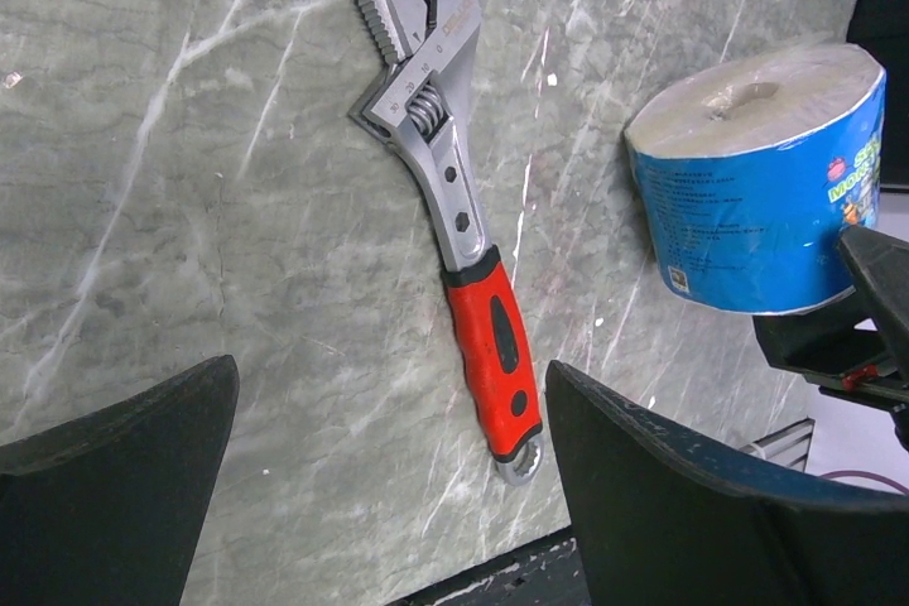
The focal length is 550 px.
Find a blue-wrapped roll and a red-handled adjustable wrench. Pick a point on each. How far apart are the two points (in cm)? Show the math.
Blue-wrapped roll: pixel (756, 138), depth: about 24.7 cm
Red-handled adjustable wrench: pixel (410, 110), depth: about 19.8 cm
Difference across the image: about 15.8 cm
Depth difference = 24.7 - 19.8 = 4.9 cm
Total distance = sqrt(difference across the image^2 + depth difference^2) = sqrt(15.8^2 + 4.9^2) = 16.5 cm
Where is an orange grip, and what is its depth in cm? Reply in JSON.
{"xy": [489, 327], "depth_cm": 24.2}
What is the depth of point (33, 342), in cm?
14.9
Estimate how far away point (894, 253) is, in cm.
24.7
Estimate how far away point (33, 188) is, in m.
0.142
